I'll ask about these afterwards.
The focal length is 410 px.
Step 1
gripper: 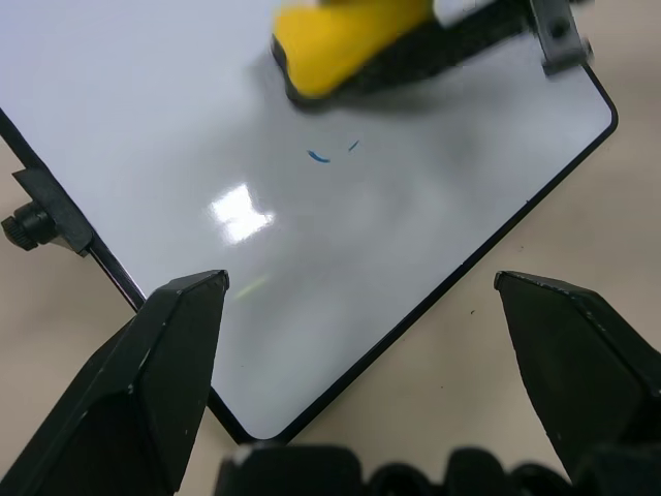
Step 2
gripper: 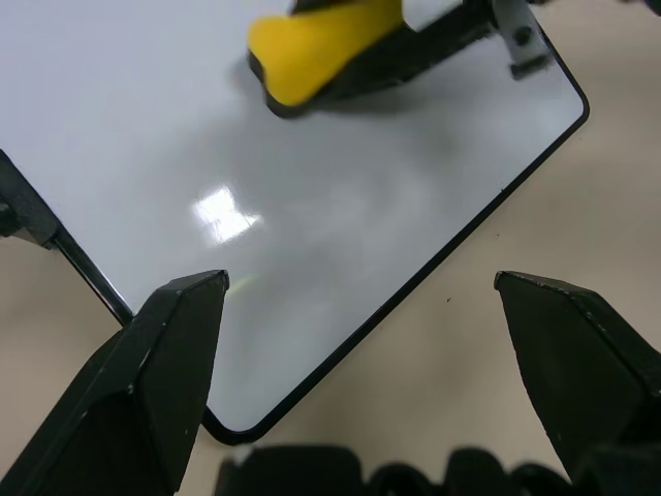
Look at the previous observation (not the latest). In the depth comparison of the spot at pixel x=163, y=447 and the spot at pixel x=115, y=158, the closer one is the spot at pixel x=163, y=447.
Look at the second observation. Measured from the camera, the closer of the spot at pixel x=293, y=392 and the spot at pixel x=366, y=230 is the spot at pixel x=293, y=392.
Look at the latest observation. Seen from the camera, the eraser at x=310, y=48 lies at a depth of 0.15 m.
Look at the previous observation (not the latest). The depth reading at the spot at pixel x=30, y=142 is 0.13 m.
